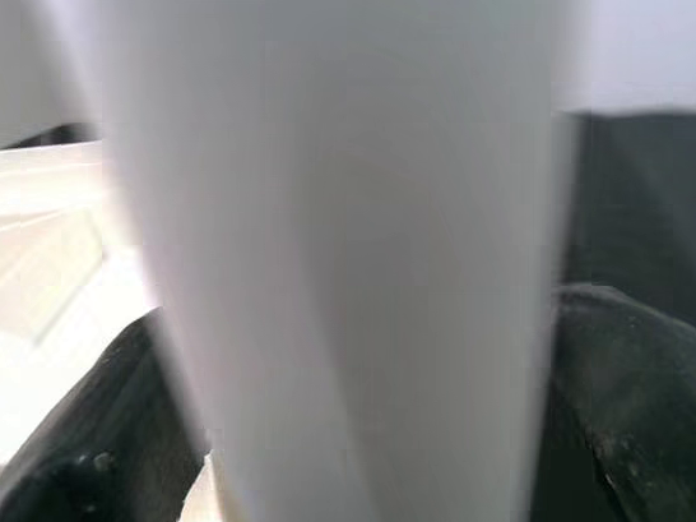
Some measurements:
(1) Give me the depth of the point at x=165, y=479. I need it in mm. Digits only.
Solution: 69
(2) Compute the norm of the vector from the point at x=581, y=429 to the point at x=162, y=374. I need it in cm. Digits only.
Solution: 5.6
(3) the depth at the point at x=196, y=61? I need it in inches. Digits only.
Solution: 1.7
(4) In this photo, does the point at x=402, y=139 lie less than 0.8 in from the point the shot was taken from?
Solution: Nope
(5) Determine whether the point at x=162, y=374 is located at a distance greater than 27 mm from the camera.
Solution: Yep
